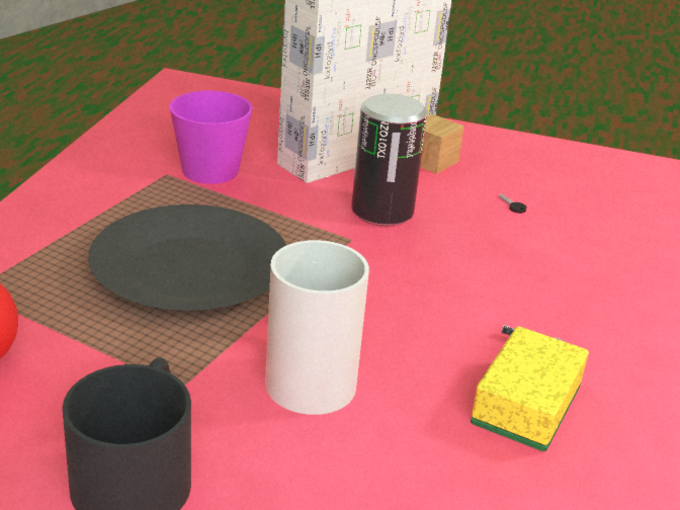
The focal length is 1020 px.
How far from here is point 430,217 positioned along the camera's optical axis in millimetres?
1074

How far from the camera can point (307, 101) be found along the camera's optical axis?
1.072 meters

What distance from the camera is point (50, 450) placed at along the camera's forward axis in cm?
73.4

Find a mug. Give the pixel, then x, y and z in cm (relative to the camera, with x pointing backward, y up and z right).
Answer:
(315,326), at (-74.7, -5.2, -1.8)

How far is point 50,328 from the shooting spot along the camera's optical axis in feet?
2.814

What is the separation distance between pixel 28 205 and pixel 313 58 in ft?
1.075

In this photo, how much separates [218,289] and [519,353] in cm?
27.7

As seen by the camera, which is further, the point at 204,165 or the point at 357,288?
the point at 204,165

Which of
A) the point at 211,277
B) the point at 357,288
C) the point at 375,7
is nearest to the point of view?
the point at 357,288

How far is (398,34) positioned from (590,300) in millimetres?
357

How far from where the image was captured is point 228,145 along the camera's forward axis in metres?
1.073

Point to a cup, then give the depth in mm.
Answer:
(207,142), 1063 mm

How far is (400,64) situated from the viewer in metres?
1.126

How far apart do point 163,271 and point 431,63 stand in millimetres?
417

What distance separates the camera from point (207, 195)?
107.6 centimetres

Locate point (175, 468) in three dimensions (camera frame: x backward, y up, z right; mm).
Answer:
(-671, -141, -109)

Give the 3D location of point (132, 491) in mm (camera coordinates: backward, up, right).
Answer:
(-658, -154, -135)

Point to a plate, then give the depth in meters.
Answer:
(185, 257), 0.962 meters

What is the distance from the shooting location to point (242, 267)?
0.954 m

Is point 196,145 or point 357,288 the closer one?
point 357,288
